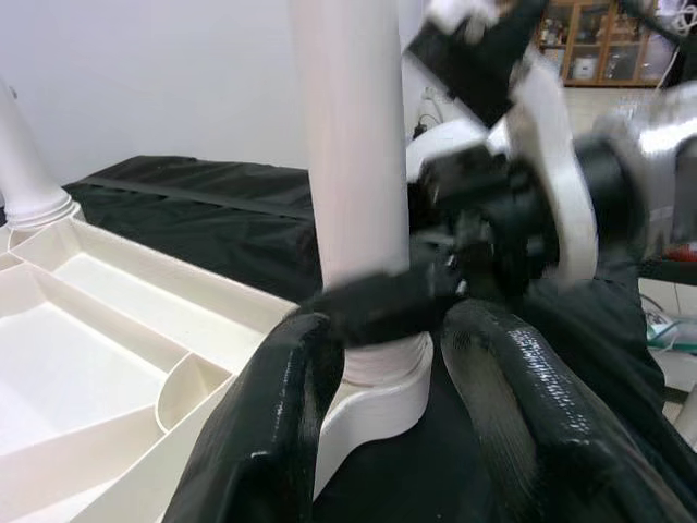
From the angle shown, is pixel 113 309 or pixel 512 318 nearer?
pixel 512 318

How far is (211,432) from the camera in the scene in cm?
6.4

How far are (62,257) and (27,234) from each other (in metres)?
0.032

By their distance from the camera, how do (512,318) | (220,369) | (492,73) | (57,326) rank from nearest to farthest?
1. (512,318)
2. (492,73)
3. (220,369)
4. (57,326)

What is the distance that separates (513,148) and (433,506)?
0.463 ft

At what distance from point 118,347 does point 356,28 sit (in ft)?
0.747

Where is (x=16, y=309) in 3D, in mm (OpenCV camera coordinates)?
(-242, 34, 315)

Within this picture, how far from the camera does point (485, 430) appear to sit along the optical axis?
0.260ft

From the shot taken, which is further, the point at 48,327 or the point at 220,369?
the point at 48,327

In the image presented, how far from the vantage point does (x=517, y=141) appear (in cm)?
15.4

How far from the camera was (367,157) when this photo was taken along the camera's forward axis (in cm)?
15.7

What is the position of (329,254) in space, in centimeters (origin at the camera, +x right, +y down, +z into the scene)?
(-0.9, -0.3, 17.8)

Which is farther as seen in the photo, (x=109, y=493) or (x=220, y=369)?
(x=220, y=369)

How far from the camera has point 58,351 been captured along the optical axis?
0.271 metres

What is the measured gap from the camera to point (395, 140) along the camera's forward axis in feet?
0.509

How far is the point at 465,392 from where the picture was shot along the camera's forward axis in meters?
0.091

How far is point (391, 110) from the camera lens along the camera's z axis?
0.152 metres

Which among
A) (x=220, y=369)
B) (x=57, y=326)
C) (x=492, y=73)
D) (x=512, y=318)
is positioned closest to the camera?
(x=512, y=318)

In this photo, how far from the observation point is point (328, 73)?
0.146 m

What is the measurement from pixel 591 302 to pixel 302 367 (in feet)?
0.821

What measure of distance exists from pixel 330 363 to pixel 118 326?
0.219m

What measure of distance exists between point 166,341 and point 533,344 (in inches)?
8.22

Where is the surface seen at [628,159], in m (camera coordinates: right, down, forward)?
(0.095, -0.035, 0.150)
